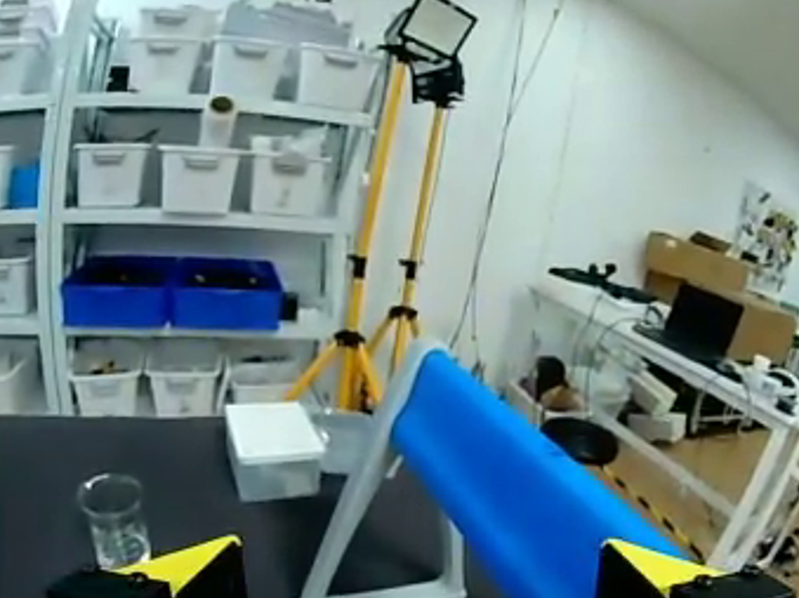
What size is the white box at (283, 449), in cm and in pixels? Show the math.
Real span: about 11.3 cm
Edges: (228, 455), (325, 446)
Span in the image = sqrt((325 - 228)^2 + (455 - 446)^2) = 97 px
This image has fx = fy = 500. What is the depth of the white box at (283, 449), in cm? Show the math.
Depth = focal length * real span / span in the image = 500 * 11.3 / 97 = 58.2 cm
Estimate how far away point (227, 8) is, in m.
1.656
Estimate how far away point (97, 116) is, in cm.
156.4
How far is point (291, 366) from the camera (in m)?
2.218
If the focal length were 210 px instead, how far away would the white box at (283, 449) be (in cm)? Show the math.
Depth = focal length * real span / span in the image = 210 * 11.3 / 97 = 24.5 cm
